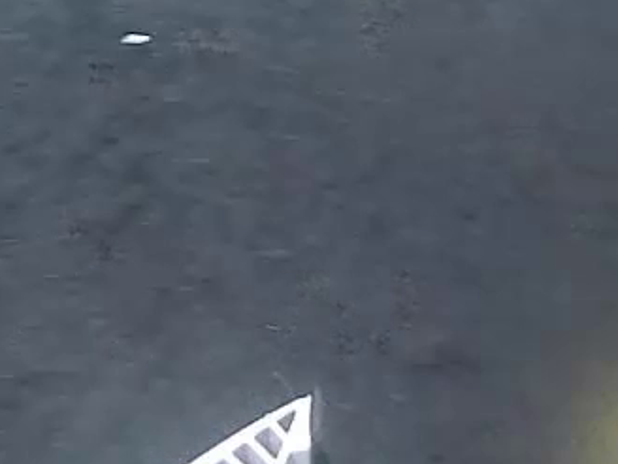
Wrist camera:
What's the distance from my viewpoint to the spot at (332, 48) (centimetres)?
About 25.8cm

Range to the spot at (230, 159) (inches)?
About 9.1in

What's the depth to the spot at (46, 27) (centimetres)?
About 24.6cm

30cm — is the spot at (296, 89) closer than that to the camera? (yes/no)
Yes

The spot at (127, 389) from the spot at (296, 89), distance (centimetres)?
About 10.0cm

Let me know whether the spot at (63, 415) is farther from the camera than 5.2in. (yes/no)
Yes

